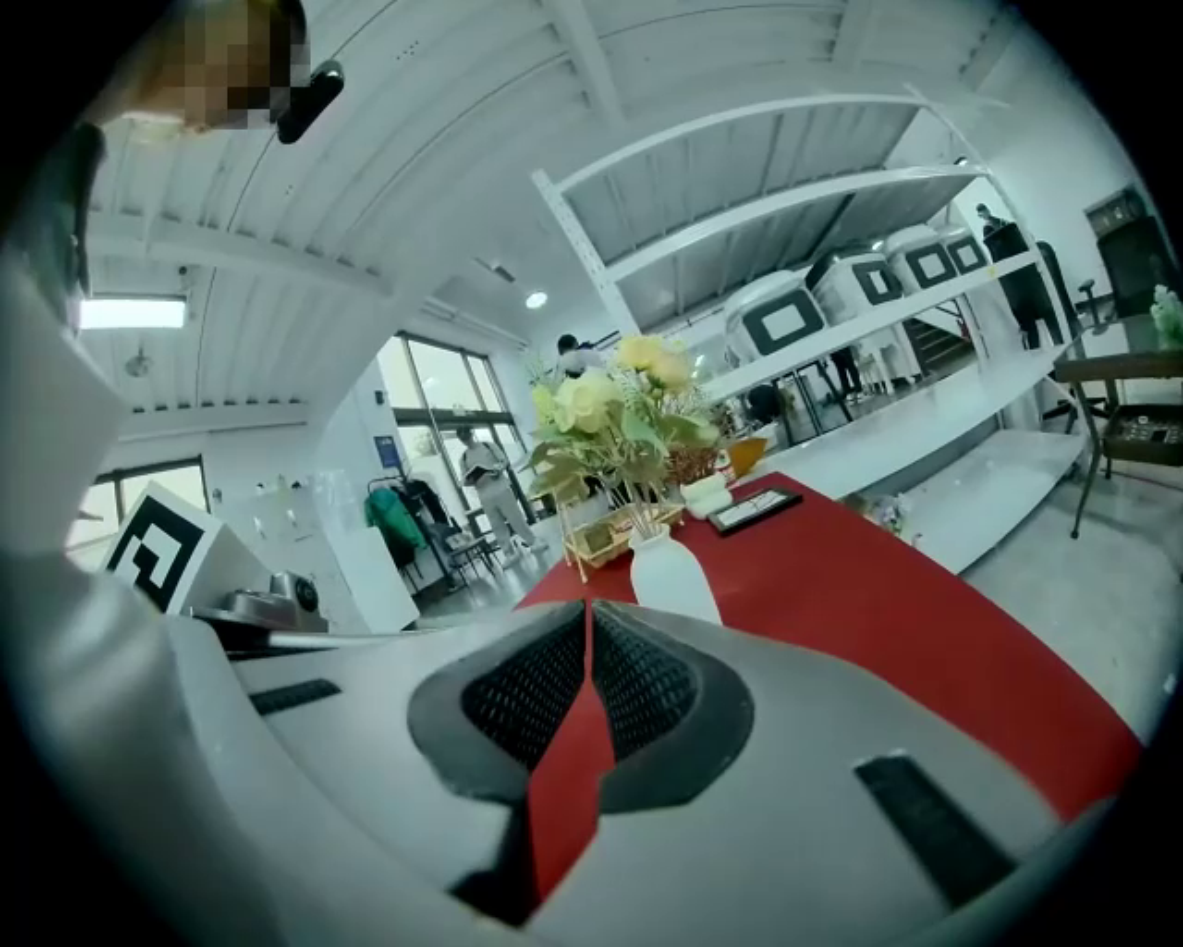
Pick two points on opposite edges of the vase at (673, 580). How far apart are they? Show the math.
Physical size ≈ 5.8 cm
Endpoints: (636, 595), (704, 569)
Size in the image = √((704 − 636)² + (595 − 569)²) = 73 px
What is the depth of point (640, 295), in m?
0.838
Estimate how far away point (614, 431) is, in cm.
22.6
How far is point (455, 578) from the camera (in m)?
3.039
